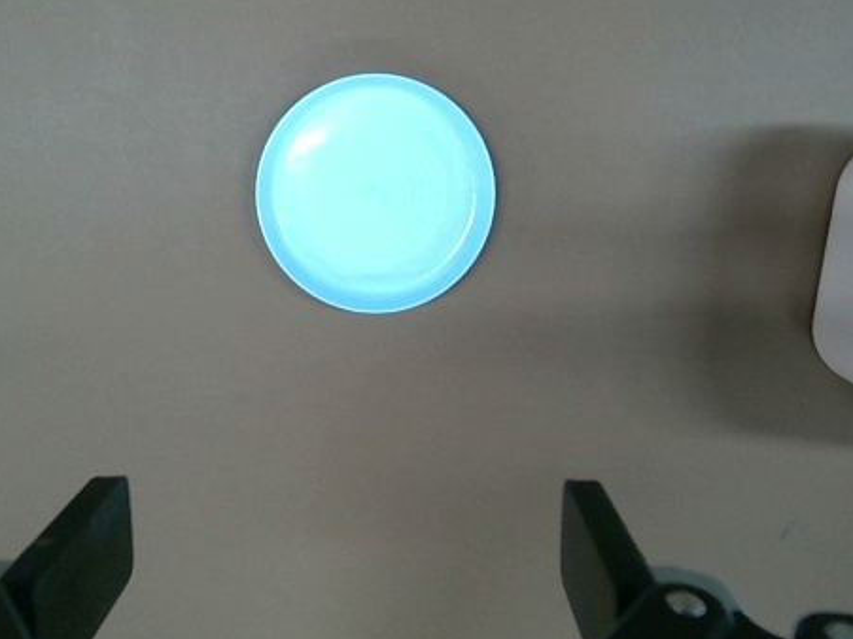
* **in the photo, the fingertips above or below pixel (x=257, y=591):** above
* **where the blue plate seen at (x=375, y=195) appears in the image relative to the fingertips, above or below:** above
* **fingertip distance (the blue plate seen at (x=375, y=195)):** 43 centimeters
